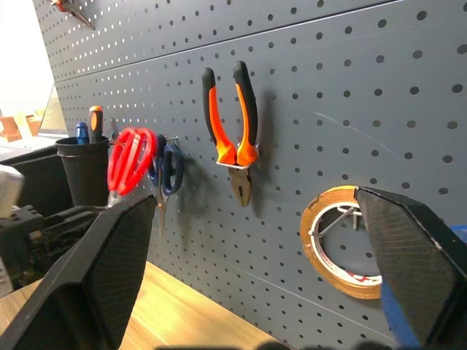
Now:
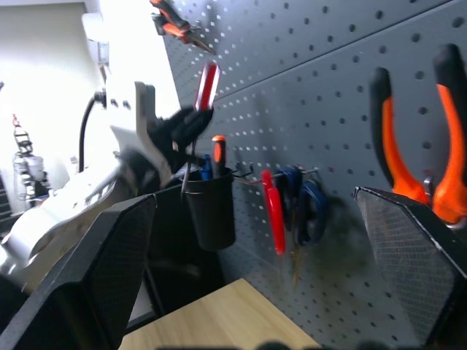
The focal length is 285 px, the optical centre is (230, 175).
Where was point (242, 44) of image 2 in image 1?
[120, 27]
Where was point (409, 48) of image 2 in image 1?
[229, 58]
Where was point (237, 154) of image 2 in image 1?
[113, 124]
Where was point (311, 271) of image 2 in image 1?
[174, 221]
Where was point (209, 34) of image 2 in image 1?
[88, 9]
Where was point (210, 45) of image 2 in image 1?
[89, 20]
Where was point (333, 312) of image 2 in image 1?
[189, 250]
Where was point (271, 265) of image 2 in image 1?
hidden
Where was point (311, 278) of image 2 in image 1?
[174, 226]
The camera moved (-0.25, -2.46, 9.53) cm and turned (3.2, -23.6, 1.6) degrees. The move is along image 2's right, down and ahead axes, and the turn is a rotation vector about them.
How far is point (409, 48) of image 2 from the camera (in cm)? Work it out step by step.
Match in image 1: (229, 58)
Lens distortion: small
Without the rotation = (229, 58) rotated by (-3.2, 23.6, -1.6) degrees = (348, 66)
Disparity in x = 348 − 409 = -61 px
Pixels from centre = 348 − 230 = 118 px
Depth = (focal length × move right − pixels from centre × move ahead) ÷ disparity = (285 × (-0.25) − 118 × 9.53) ÷ (-61) = (-71.25 − 1124.54) ÷ (-61) = -1195.79 ÷ (-61) = 19.6 cm
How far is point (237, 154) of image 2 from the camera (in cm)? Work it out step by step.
Match in image 1: (113, 124)
Lens distortion: small
Without the rotation = (113, 124) rotated by (-3.2, 23.6, -1.6) degrees = (236, 145)
Disparity in y = 145 − 154 = -9 px, too small to triangulate
Estimated depth ≈ 47.2 cm
